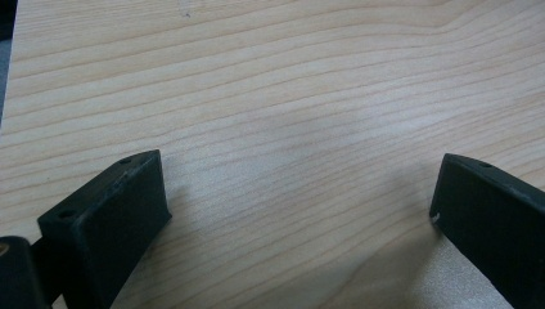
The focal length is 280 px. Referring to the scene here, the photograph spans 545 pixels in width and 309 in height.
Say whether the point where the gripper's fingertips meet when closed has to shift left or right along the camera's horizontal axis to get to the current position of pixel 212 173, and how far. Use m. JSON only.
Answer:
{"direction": "left", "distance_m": 0.032}

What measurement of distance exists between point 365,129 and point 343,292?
0.062 metres

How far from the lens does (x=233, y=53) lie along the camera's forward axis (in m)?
0.129

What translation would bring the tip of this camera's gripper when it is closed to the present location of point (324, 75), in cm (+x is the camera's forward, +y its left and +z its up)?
(1.1, -1.4, 4.3)

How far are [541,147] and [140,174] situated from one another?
147 mm

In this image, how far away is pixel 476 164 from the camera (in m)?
0.075

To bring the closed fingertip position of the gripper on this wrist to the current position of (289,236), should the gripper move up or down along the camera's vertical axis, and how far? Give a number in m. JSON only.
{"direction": "down", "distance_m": 0.021}

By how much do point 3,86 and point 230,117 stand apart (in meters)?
0.109

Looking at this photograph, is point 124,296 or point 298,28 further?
point 298,28

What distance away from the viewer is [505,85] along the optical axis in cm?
12.3

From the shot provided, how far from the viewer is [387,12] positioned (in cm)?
14.1

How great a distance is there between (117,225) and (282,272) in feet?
0.171

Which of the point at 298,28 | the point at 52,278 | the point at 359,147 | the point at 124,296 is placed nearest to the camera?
the point at 52,278

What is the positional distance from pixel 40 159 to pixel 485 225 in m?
0.149

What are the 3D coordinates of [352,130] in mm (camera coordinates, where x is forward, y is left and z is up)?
(113, -32, 10)

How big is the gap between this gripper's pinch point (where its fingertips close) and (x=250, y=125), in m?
0.027

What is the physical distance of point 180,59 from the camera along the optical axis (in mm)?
128

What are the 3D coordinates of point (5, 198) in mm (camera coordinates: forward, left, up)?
(101, 97, -16)

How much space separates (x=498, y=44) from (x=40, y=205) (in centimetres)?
20.8

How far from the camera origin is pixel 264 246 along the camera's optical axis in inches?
3.72

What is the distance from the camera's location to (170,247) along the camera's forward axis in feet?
0.310

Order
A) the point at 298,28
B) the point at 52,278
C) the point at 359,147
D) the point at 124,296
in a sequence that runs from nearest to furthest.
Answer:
the point at 52,278 < the point at 124,296 < the point at 359,147 < the point at 298,28

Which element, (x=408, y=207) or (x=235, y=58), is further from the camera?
(x=235, y=58)

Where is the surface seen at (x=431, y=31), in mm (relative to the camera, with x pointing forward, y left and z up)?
(136, -78, 60)

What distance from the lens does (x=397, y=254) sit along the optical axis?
0.093 metres

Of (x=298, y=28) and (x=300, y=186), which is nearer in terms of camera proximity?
(x=300, y=186)

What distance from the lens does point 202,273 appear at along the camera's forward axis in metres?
0.091
